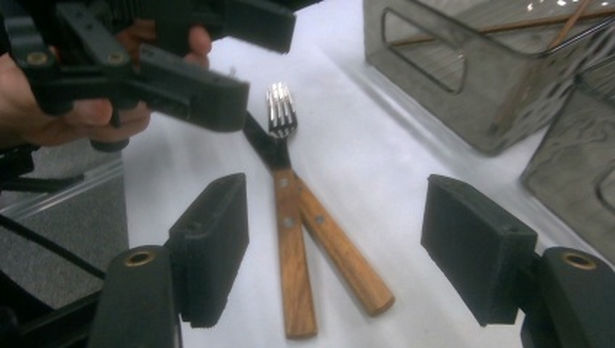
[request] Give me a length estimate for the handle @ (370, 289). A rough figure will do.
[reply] 8 centimeters
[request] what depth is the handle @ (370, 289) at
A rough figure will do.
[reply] 16 centimeters
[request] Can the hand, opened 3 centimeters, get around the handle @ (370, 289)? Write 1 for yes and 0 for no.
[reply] 1
